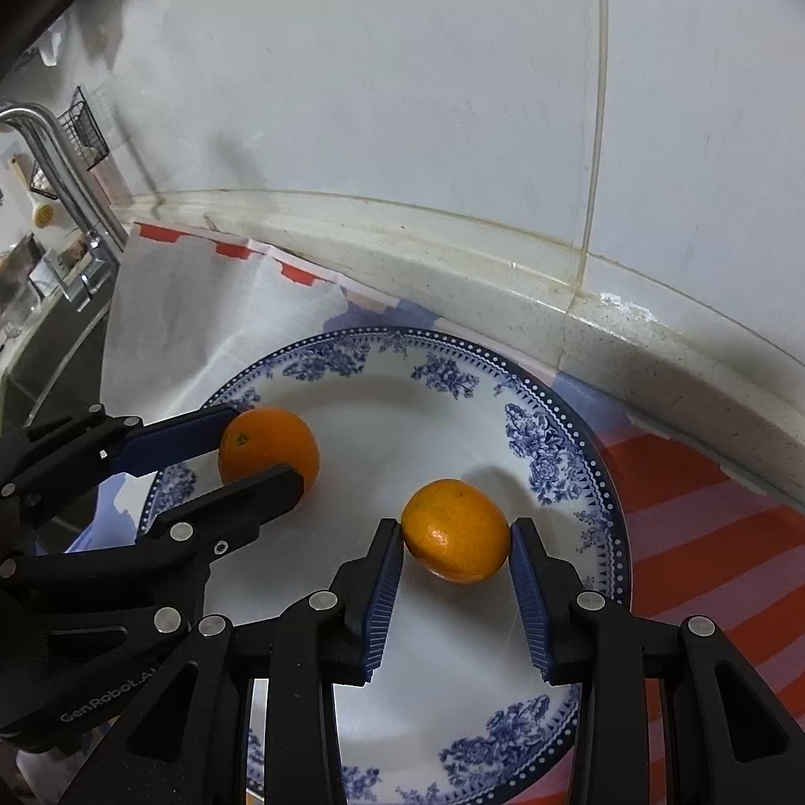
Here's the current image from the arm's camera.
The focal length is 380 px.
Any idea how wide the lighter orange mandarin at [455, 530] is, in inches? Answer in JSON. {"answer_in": 1.4}
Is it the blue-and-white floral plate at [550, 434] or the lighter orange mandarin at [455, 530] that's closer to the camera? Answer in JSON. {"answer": "lighter orange mandarin"}
